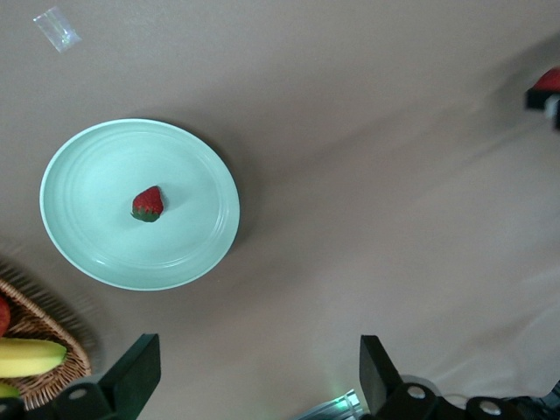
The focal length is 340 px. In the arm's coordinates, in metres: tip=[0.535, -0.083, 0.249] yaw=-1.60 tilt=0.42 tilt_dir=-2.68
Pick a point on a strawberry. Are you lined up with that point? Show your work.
Strawberry: at (146, 205)
Spot straight below the gripper: (228, 179)
Error right in the image ≈ -0.087 m
Error up in the image ≈ -0.016 m
Image right, in the arm's axes = (cos(yaw), sin(yaw)) = (cos(-1.60), sin(-1.60)) = (-0.029, -1.000)
Image up, in the arm's axes = (-sin(yaw), cos(yaw)) = (1.000, -0.029)
Move = error right × image right + error up × image up = -0.087 × (-0.029, -1.000) + (-0.016) × (1.000, -0.029) = (-0.013, 0.087) m
Target = tip + move = (0.535, -0.083) + (-0.013, 0.087) = (0.522, 0.004) m
Distance to move = √((-0.013)² + 0.087²) = 0.088 m
Lined up (within 0.02 m)? 0.088 ≥ 0.02, so no
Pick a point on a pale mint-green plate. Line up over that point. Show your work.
Pale mint-green plate: at (115, 159)
Spot straight below the gripper: (228, 179)
Error right in the image ≈ -0.113 m
Error up in the image ≈ 0.028 m
Image right, in the arm's axes = (cos(yaw), sin(yaw)) = (cos(-1.60), sin(-1.60)) = (-0.029, -1.000)
Image up, in the arm's axes = (-sin(yaw), cos(yaw)) = (1.000, -0.029)
Move = error right × image right + error up × image up = -0.113 × (-0.029, -1.000) + 0.028 × (1.000, -0.029) = (0.031, 0.112) m
Target = tip + move = (0.535, -0.083) + (0.031, 0.112) = (0.566, 0.029) m
Distance to move = √(0.031² + 0.112²) = 0.116 m
Already lined up (within 0.02 m)? 0.116 ≥ 0.02, so no
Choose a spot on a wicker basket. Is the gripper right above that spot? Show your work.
Wicker basket: at (30, 323)
Spot straight below the gripper: (228, 179)
Error right in the image ≈ -0.246 m
Error up in the image ≈ -0.157 m
Image right, in the arm's axes = (cos(yaw), sin(yaw)) = (cos(-1.60), sin(-1.60)) = (-0.029, -1.000)
Image up, in the arm's axes = (-sin(yaw), cos(yaw)) = (1.000, -0.029)
Move = error right × image right + error up × image up = -0.246 × (-0.029, -1.000) + (-0.157) × (1.000, -0.029) = (-0.150, 0.251) m
Target = tip + move = (0.535, -0.083) + (-0.150, 0.251) = (0.385, 0.168) m
Distance to move = √((-0.150)² + 0.251²) = 0.292 m
Lined up (within 0.02 m)? 0.292 ≥ 0.02, so no
